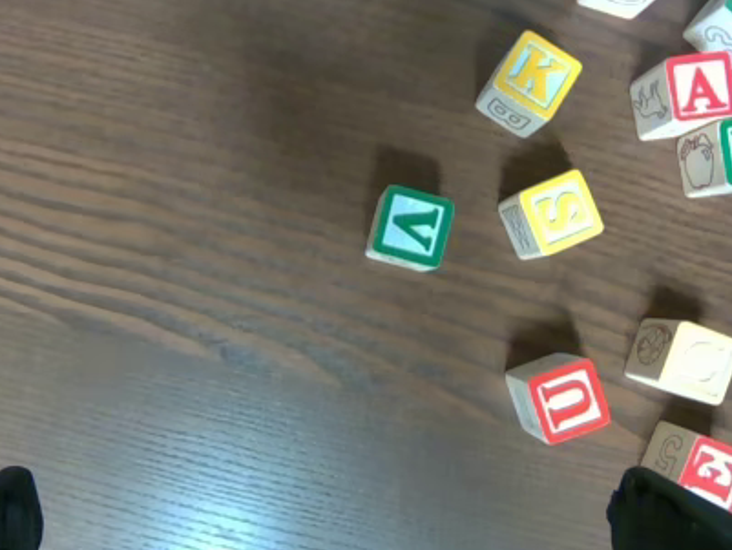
How far from the camera would you say point (367, 137) is? Answer in a sentence.
The camera's distance to point (367, 137) comes out to 11.4 in.
Estimate the camera's range to point (112, 190). Answer in a sentence.
Along the camera's viewing axis, point (112, 190) is 10.9 in out.
Please tell me the depth of point (435, 307) as seen from the camera. Answer in a sentence.
The camera is separated from point (435, 307) by 11.4 in.
How far from the camera would you say point (674, 125) is? Answer in a sentence.
The picture puts point (674, 125) at a depth of 11.0 in.
How far off is point (628, 271) from whoever took this picture? Answer in a sentence.
Point (628, 271) appears at a camera distance of 11.8 in.
